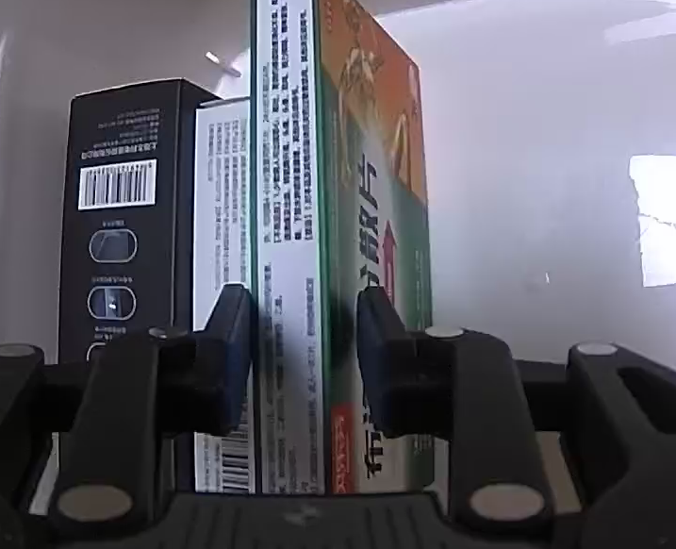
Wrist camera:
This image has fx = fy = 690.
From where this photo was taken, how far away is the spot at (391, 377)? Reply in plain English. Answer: Relative to the camera, the spot at (391, 377) sits at a depth of 0.101 m.
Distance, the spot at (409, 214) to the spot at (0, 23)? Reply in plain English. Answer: Taking depth into account, the spot at (409, 214) and the spot at (0, 23) are 0.134 m apart.
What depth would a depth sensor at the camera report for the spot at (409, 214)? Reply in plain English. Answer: The image puts the spot at (409, 214) at a depth of 0.201 m.
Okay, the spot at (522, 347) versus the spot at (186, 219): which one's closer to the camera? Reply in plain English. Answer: Of the spot at (186, 219) and the spot at (522, 347), the one nearer the lens is the spot at (186, 219).
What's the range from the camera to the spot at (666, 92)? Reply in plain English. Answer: The spot at (666, 92) appears at a camera distance of 0.203 m.
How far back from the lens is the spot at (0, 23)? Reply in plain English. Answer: Along the camera's viewing axis, the spot at (0, 23) is 0.183 m out.
